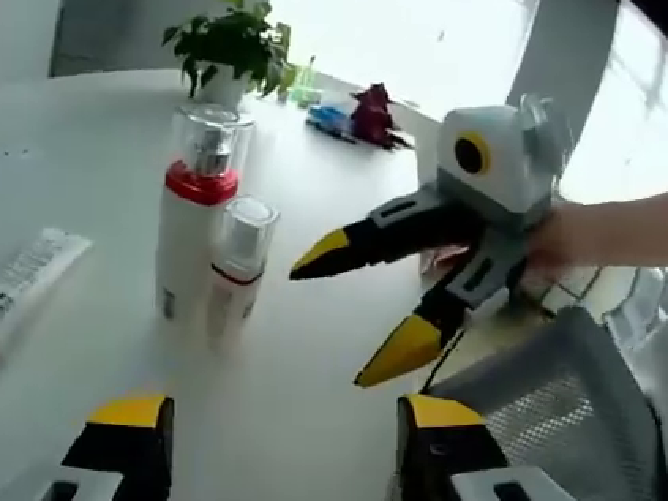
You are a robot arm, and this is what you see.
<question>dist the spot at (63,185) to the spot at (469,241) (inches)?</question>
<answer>17.6</answer>
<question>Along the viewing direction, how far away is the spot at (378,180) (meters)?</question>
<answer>0.761</answer>
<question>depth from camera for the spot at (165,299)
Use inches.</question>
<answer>8.5</answer>
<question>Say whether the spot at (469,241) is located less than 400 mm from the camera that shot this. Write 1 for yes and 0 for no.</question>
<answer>1</answer>
